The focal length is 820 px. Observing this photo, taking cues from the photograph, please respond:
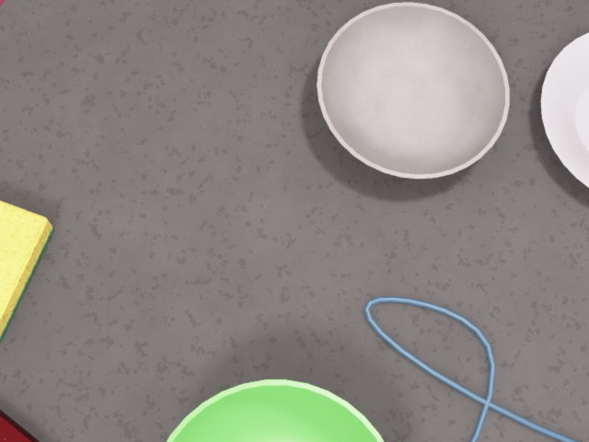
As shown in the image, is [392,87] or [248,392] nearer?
[248,392]

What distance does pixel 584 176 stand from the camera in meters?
0.581

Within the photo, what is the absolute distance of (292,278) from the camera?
567 mm

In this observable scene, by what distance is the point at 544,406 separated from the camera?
1.807ft

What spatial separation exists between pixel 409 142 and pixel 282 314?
0.515 feet

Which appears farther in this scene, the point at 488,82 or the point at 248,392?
the point at 488,82

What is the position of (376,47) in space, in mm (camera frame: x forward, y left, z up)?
(610, -61, 129)

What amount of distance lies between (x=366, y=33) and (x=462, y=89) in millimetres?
82

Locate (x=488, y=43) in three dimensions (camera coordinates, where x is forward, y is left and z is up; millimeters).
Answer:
(589, -139, 127)

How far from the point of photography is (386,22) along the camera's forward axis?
0.602m

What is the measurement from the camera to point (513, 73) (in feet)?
2.047

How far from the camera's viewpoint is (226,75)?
0.610 meters

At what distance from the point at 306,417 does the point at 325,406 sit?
22 mm

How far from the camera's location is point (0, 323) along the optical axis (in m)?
0.528

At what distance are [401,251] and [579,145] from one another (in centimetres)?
15.6

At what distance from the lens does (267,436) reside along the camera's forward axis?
0.526 m

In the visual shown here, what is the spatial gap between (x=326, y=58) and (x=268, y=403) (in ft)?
0.791

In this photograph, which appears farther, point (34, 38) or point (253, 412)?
point (34, 38)

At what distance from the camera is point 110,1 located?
0.623 m

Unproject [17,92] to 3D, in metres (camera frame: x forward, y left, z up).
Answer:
(0.596, 0.201, 0.093)

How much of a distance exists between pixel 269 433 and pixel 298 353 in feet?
0.188
